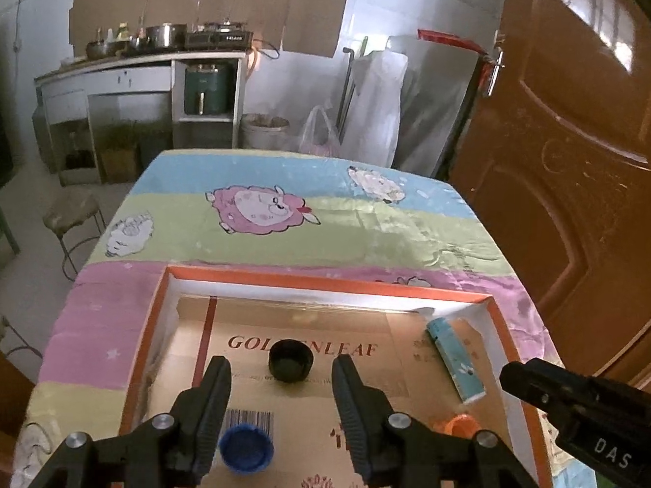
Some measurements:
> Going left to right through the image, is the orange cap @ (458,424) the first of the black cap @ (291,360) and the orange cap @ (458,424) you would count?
No.
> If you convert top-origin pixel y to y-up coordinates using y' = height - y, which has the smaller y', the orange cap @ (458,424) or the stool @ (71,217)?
The orange cap.
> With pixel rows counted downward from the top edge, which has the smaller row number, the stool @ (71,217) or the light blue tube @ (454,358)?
The stool.
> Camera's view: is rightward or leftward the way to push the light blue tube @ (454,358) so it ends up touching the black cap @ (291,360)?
Leftward.
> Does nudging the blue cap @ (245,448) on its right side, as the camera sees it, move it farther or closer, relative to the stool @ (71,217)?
Closer.
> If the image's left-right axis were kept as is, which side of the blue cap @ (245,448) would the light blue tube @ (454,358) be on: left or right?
Right.
